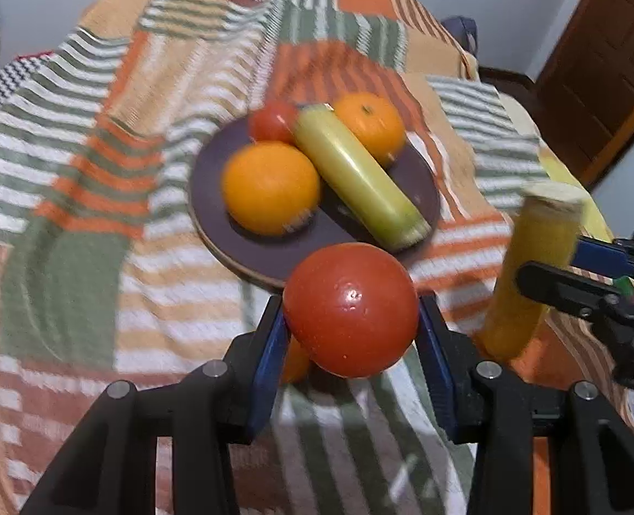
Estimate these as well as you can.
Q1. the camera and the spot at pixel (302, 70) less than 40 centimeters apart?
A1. Yes

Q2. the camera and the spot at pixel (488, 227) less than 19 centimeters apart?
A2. No

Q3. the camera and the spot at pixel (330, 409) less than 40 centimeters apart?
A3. Yes

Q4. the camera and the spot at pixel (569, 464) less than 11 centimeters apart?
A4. Yes

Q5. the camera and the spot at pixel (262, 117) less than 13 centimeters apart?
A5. No

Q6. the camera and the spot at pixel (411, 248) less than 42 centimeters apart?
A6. Yes

